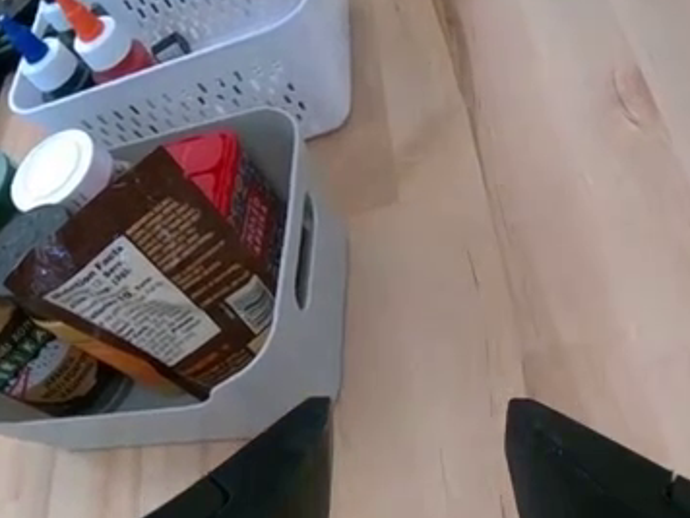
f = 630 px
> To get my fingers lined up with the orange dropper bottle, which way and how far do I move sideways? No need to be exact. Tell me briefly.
Close to 0.15 m left.
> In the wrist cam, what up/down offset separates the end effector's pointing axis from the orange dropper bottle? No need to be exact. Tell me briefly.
Offset is 0.08 m up.
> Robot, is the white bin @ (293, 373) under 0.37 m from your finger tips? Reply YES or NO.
YES.
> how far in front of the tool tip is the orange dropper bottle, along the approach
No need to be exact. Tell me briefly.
Looks like 0.27 m.
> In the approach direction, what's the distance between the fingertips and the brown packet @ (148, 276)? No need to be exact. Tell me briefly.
Something like 0.15 m.
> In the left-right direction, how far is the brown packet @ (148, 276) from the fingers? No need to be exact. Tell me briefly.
Roughly 0.10 m left.
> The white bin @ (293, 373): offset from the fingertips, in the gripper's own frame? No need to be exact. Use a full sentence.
It's 0.04 m left, 0.05 m down and 0.14 m forward in the gripper's frame.
